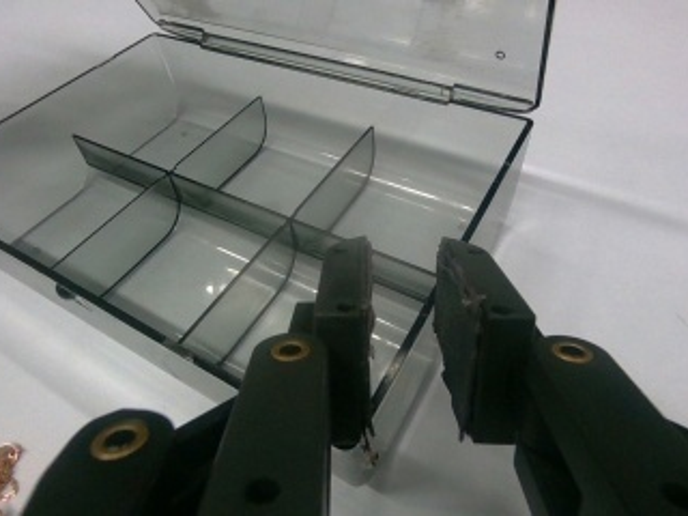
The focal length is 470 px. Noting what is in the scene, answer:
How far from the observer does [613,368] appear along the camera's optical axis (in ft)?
0.211

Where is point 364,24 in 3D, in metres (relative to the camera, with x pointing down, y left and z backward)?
(-0.083, -0.007, -0.166)

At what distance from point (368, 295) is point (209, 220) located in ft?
0.420

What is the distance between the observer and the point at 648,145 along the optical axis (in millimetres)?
210

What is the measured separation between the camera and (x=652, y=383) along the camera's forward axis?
139 millimetres

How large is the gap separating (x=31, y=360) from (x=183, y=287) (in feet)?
0.185

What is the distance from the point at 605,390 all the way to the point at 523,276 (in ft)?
0.373

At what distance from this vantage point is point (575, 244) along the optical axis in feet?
0.580

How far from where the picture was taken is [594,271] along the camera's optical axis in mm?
167

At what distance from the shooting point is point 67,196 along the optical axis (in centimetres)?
21.4

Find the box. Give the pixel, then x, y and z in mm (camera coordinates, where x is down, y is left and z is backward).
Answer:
(168, 216), at (-17, 71, -191)

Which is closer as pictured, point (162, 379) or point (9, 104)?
point (162, 379)

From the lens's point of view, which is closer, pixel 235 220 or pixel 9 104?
pixel 235 220

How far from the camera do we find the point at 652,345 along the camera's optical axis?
147 millimetres

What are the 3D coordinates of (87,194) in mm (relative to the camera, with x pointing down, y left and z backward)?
(-29, 118, -217)

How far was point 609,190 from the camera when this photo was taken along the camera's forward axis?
0.194 meters

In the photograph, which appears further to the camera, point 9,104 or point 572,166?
point 9,104

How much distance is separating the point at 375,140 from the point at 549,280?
89 mm
